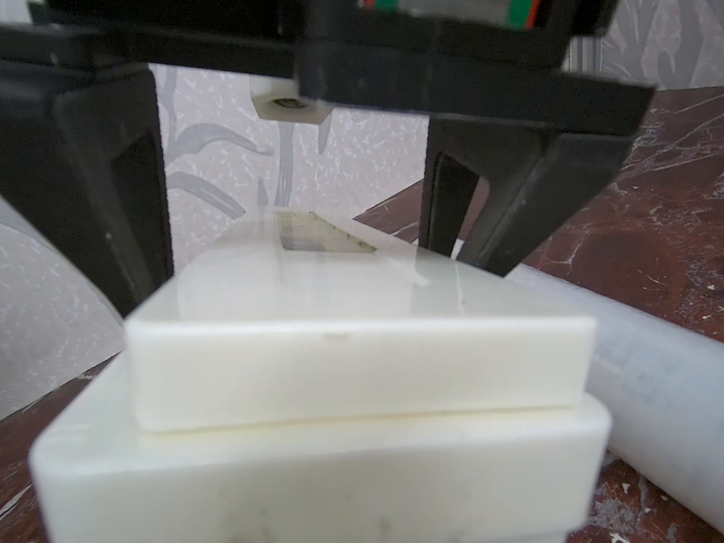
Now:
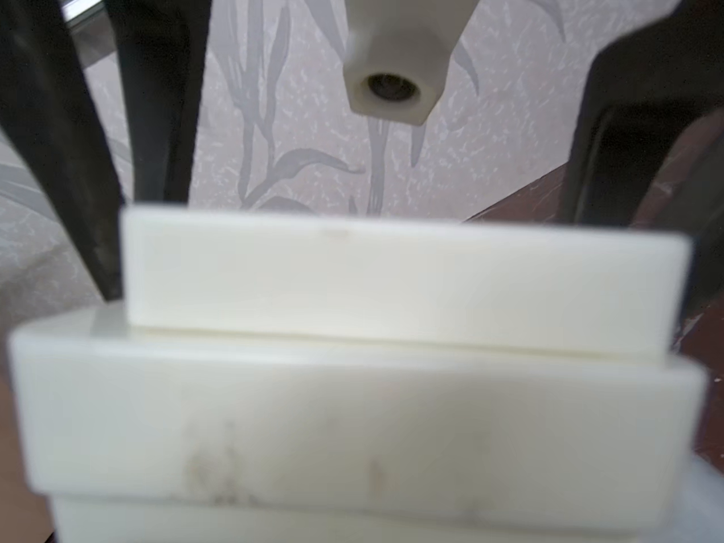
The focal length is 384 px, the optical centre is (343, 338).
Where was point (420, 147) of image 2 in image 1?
[326, 134]
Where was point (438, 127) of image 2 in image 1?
[343, 118]
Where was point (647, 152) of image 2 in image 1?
moved
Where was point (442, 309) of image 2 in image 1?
moved
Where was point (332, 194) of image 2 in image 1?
[240, 174]
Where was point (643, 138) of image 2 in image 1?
moved
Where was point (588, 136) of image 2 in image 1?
moved
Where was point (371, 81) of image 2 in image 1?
moved
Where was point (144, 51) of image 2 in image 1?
moved
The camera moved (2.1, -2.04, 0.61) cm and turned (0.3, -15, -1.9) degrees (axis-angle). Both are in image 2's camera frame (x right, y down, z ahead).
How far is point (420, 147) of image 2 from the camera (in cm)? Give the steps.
Match in image 1: (326, 134)
Lens distortion: small, but non-square pixels can throw off triangulation
Estimated depth ≈ 52.0 cm
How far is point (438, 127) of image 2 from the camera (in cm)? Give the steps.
Match in image 1: (343, 118)
Lens distortion: small, but non-square pixels can throw off triangulation
Estimated depth ≈ 51.5 cm
